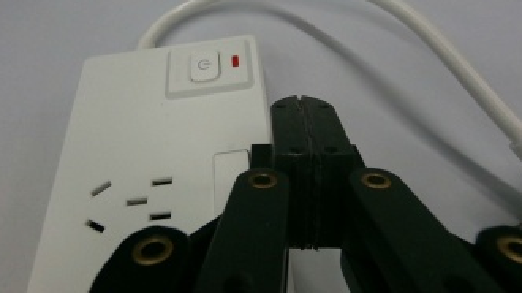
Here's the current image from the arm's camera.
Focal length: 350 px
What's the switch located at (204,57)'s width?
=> 1.3 cm
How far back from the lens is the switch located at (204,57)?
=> 15.5 cm
